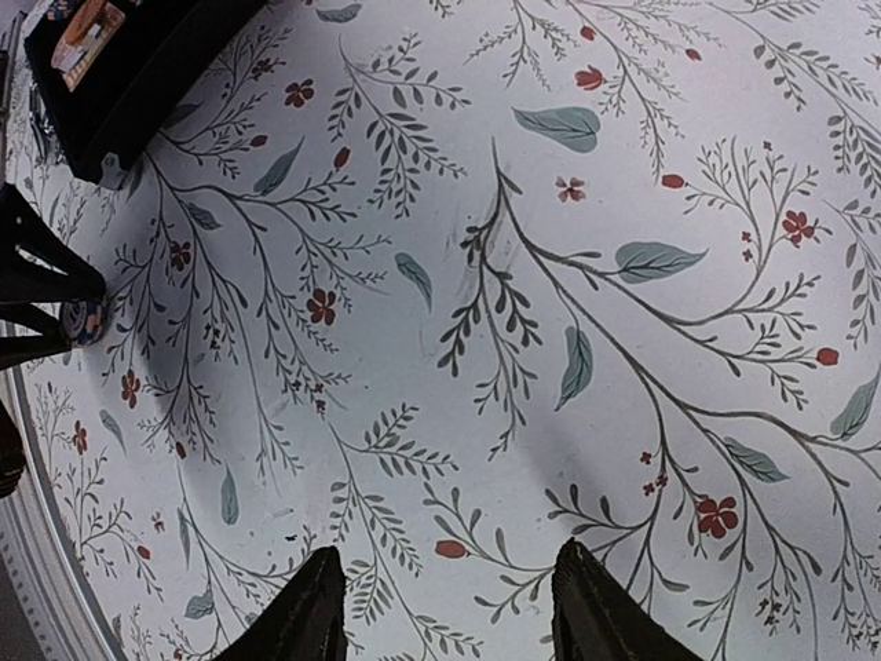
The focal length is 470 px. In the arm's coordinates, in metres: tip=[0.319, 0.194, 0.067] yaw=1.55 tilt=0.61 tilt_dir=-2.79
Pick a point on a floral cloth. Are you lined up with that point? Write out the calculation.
Floral cloth: at (485, 282)
Where the gripper would land if lowered straight down: (493, 502)
Gap right in the picture ≈ -0.001 m
Gap up in the picture ≈ 0.075 m
Picture right, in the arm's axes = (cos(yaw), sin(yaw)) = (cos(1.55), sin(1.55)) = (0.021, 1.000)
Picture up, in the arm's axes = (-sin(yaw), cos(yaw)) = (-1.000, 0.021)
Move = gap right * picture right + gap up * picture up = -0.001 * (0.021, 1.000) + 0.075 * (-1.000, 0.021) = (-0.075, 0.001) m
New position = tip + move = (0.319, 0.194) + (-0.075, 0.001) = (0.244, 0.195) m
Length of the move = sqrt((-0.075)^2 + 0.001^2) = 0.075 m
Lined up (within 0.02 m)? 0.075 >= 0.02, so no
